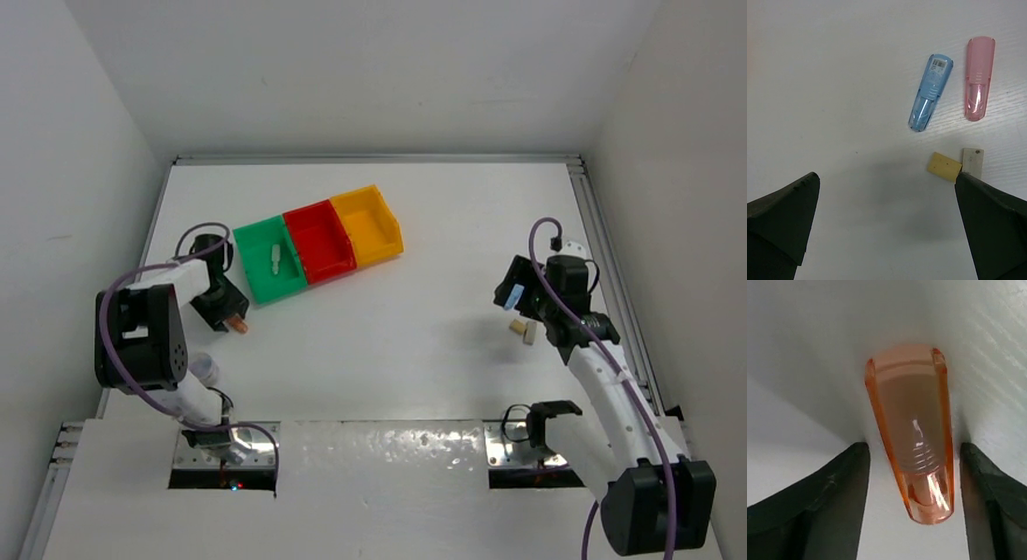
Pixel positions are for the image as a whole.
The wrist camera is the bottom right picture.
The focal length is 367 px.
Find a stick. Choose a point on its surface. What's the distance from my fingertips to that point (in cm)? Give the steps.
Where the fingertips would meet: at (913, 448), depth ≈ 14.9 cm
Stick: at (909, 432), depth ≈ 12.7 cm
Ahead = object depth − fingertip depth = 12.7 − 14.9 = -2.2 cm
Right of the fingertips ≈ 0.0 cm
Down from the fingertips ≈ -0.8 cm
Total distance = √(ahead² + right² + down²) = √((-2.2)² + 0.0² + (-0.8)²) = 2.3 cm
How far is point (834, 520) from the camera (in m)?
0.101
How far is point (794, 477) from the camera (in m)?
0.158
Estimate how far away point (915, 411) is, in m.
0.123
